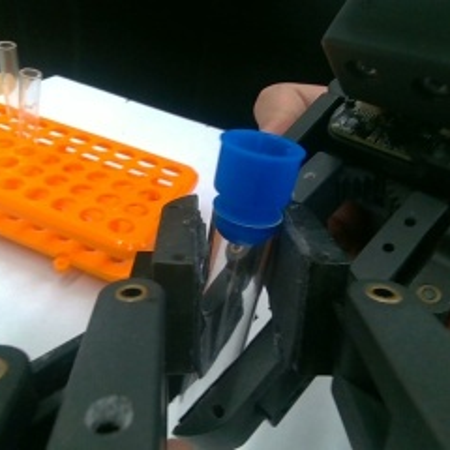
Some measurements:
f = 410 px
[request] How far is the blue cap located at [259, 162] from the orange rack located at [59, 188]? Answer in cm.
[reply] 24.4 cm
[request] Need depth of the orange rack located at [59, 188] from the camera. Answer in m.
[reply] 0.298 m
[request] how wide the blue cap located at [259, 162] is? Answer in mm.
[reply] 17 mm
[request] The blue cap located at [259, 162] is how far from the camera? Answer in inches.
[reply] 3.1 in
